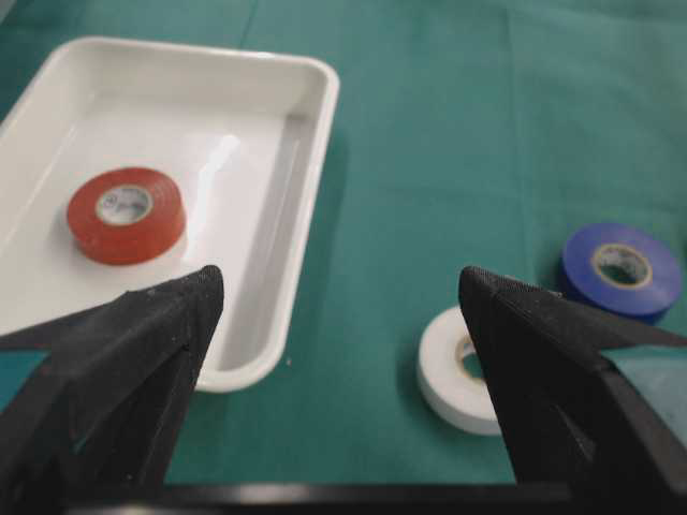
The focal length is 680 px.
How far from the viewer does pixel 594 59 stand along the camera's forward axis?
60.5 centimetres

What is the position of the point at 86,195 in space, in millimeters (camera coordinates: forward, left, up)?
(446, 161, 37)

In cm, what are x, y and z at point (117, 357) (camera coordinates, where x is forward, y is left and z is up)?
(10.8, 3.4, -1.7)

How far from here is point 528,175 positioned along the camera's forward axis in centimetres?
50.4

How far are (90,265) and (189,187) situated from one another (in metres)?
0.09

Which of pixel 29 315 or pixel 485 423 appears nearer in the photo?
pixel 485 423

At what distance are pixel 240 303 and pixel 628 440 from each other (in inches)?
13.58

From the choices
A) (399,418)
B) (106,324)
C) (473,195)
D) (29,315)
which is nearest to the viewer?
(106,324)

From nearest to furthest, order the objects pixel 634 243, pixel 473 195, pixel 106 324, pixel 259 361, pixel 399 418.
1. pixel 106 324
2. pixel 259 361
3. pixel 399 418
4. pixel 634 243
5. pixel 473 195

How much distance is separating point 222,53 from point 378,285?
225 mm

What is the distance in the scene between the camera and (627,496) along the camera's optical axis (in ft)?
0.28

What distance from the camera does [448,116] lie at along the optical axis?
0.55 meters

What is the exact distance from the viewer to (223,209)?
0.47 m

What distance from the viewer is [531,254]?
1.488ft

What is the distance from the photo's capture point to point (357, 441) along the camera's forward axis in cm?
36.5

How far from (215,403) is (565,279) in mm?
226

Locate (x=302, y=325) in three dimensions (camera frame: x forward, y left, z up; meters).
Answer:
(0.411, 0.018, -0.044)

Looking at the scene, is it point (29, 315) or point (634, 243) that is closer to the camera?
point (29, 315)

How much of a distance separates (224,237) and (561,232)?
0.23 metres

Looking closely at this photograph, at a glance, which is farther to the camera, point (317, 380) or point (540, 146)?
point (540, 146)

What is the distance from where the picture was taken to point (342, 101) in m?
0.55

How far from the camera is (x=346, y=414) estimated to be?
0.38 metres

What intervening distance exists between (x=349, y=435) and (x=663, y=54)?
47.2cm
